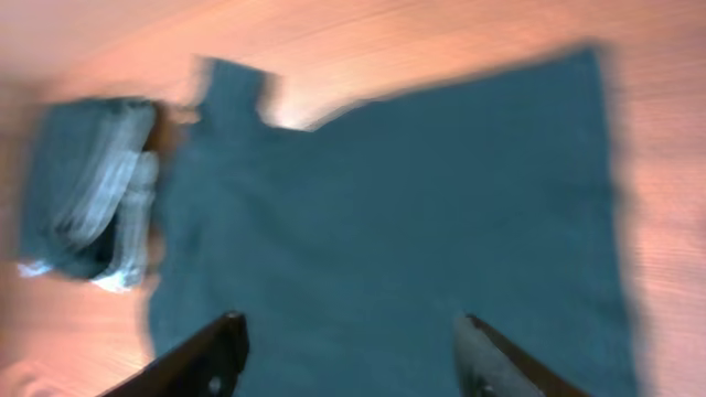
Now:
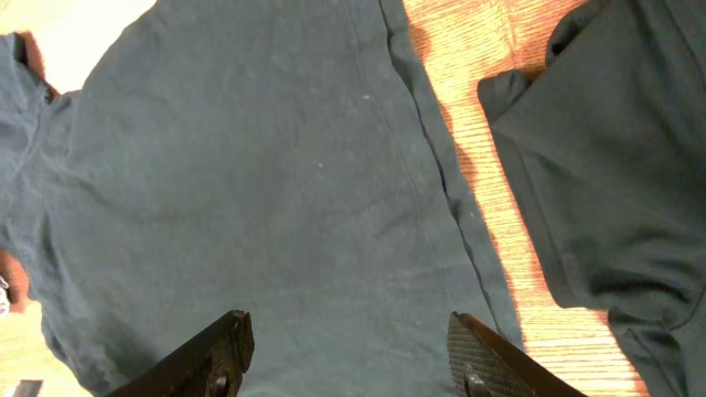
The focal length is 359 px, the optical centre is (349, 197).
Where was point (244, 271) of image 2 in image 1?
[401, 318]
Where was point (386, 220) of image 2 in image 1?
[576, 305]
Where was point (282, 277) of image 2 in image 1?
[443, 333]
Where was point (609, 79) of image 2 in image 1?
out of view
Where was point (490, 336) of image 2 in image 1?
on the gripper
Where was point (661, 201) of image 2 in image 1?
out of view
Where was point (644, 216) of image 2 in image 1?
out of view
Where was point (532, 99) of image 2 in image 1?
out of view
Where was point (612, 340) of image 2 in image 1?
out of view
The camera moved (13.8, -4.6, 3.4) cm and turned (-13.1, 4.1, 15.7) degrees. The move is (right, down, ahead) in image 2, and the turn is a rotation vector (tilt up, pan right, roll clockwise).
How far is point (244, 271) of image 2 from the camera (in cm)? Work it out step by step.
Same point in image 1: (401, 318)
Lens distortion: small
Without the rotation = (401, 318) rotated by (13.1, -4.1, -15.7) degrees = (392, 218)
Parallax in x = 392 - 244 = 148 px
Pixels from centre = 392 - 349 = 43 px
Depth = (focal length * move right - pixels from centre * move ahead) / parallax = (359 * 13.8 - 43 * 3.4) / 148 = (4954.2 - 146.2) / 148 = 4808 / 148 = 32.5 cm
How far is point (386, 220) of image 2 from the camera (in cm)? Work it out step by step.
Same point in image 1: (576, 305)
Lens distortion: small
Without the rotation = (576, 305) rotated by (13.1, -4.1, -15.7) degrees = (546, 161)
Parallax in x = 546 - 386 = 160 px
Pixels from centre = 546 - 349 = 197 px
Depth = (focal length * move right - pixels from centre * move ahead) / parallax = (359 * 13.8 - 197 * 3.4) / 160 = (4954.2 - 669.8) / 160 = 4284.4 / 160 = 26.8 cm
